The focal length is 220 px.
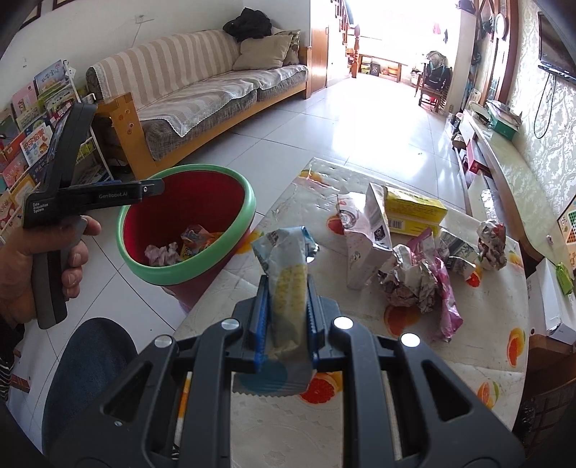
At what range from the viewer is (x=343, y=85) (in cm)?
262.9

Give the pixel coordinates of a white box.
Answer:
[547,295]

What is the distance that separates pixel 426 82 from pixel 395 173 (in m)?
2.14

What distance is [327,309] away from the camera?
91mm

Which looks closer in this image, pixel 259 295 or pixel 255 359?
pixel 255 359

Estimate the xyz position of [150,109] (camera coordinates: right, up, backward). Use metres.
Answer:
(-0.827, 0.709, -1.025)

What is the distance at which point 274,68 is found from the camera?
5.105ft

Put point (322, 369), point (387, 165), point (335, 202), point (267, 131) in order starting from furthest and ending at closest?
point (267, 131) → point (387, 165) → point (335, 202) → point (322, 369)

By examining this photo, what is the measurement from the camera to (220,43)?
1379mm

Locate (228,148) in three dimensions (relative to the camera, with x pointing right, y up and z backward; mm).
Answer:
(-376, 500, -1351)

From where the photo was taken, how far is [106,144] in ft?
3.60

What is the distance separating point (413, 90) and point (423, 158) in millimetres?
2943

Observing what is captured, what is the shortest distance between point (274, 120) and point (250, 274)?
64.88 inches

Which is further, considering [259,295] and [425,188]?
[425,188]

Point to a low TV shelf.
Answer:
(511, 173)

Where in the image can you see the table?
(288, 429)

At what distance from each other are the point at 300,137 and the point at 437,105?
230.6 cm

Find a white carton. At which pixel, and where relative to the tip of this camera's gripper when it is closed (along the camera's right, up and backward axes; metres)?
[364, 234], offset (0.088, 0.026, -0.114)

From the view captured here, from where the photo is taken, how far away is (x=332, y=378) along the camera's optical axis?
0.19 m

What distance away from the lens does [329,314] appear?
0.09 metres

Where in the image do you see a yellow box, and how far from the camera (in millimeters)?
(414, 212), 304 millimeters

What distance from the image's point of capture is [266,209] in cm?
98.5

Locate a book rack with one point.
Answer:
[32,126]
